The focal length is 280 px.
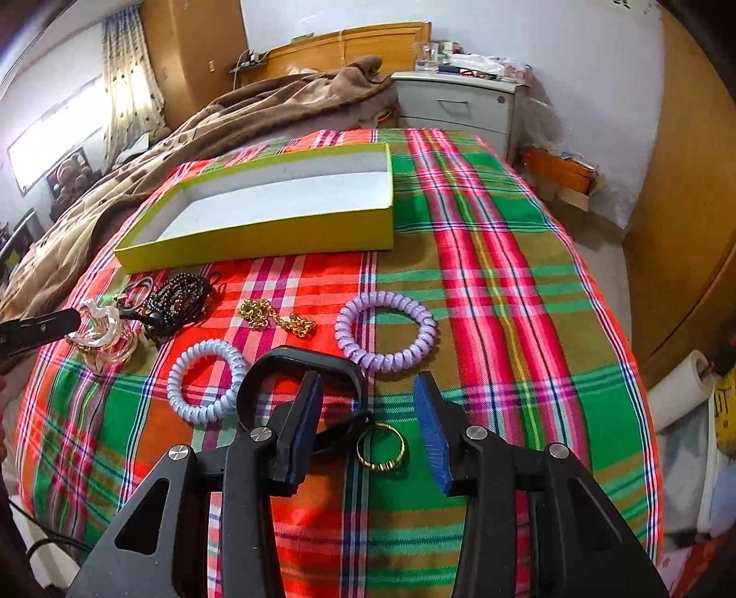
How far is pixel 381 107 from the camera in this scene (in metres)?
0.794

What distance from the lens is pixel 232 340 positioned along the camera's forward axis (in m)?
0.160

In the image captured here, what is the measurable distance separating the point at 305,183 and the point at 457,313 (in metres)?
0.219

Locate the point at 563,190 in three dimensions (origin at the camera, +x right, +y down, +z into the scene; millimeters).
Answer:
(754, -450, 816)

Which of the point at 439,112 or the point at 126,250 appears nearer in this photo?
the point at 126,250

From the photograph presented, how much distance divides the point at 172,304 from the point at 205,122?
1358 millimetres

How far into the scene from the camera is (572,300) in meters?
0.153

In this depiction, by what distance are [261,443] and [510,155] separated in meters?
1.024

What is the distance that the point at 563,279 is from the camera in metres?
0.165

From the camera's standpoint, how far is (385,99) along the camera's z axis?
778 millimetres

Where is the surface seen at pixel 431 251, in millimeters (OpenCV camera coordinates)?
(46, -40, 192)

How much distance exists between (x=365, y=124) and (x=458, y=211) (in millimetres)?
765

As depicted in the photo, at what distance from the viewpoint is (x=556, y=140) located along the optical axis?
2.497 ft

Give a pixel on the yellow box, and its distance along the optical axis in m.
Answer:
(258,239), 0.188 m

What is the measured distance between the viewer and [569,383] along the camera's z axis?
0.119 m

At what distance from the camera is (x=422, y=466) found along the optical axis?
0.107 meters

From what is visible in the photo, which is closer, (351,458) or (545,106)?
(351,458)

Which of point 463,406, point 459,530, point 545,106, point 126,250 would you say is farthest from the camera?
point 545,106
